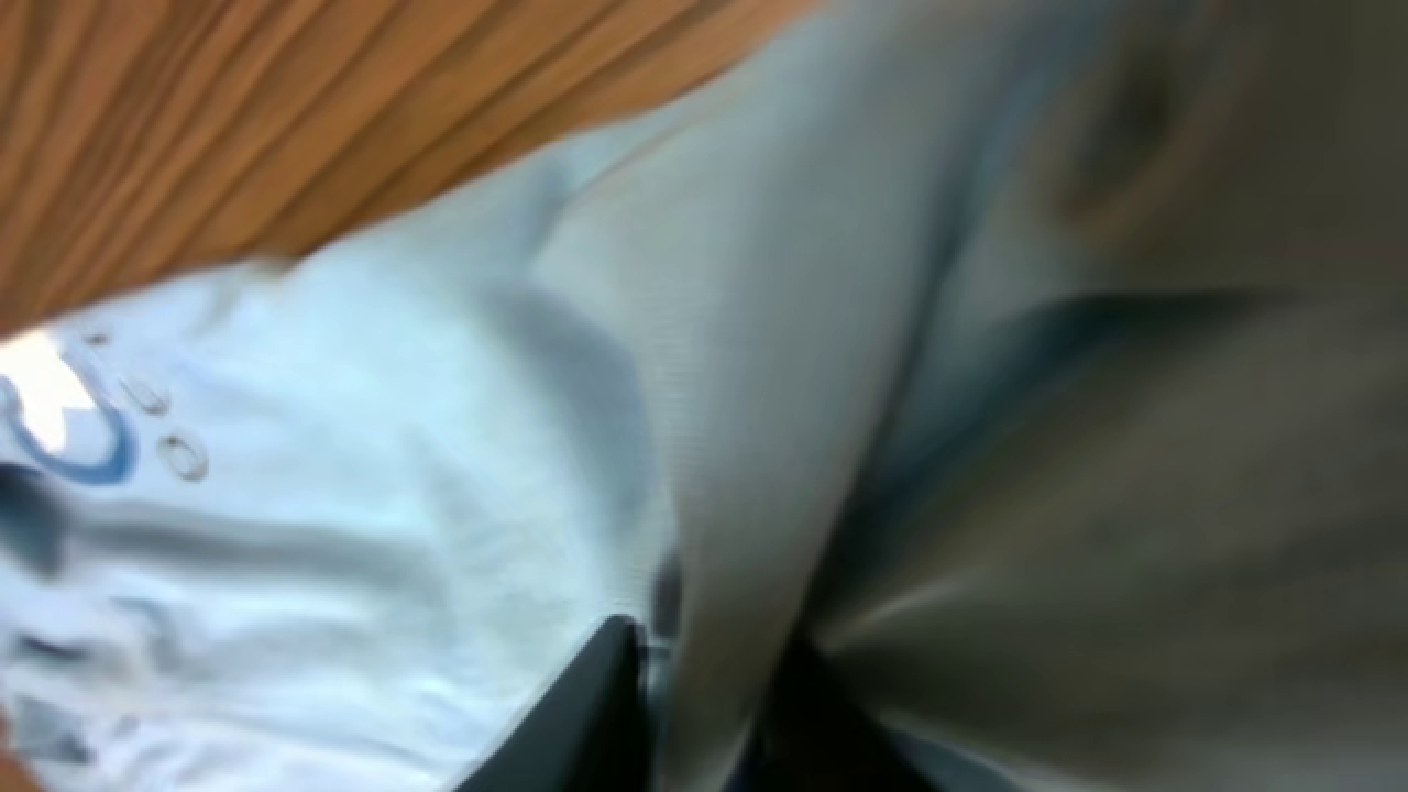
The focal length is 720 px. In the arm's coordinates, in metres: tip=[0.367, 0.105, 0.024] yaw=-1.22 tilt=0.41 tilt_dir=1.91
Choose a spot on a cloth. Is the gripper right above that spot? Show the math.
Cloth: pixel (628, 381)
Spot straight below the gripper: (747, 570)
Error right in the image ≈ -0.024 m
Error up in the image ≈ 0.026 m
Image right, in the arm's axes = (cos(yaw), sin(yaw)) = (cos(-1.22), sin(-1.22)) = (0.344, -0.939)
Image up, in the arm's axes = (-sin(yaw), cos(yaw)) = (0.939, 0.344)
Move = error right × image right + error up × image up = -0.024 × (0.344, -0.939) + 0.026 × (0.939, 0.344) = (0.016, 0.031) m
New position = tip + move = (0.367, 0.105) + (0.016, 0.031) = (0.383, 0.136) m
Length of the move = √(0.016² + 0.031²) = 0.035 m
Lined up (within 0.02 m)? 0.035 ≥ 0.02, so no
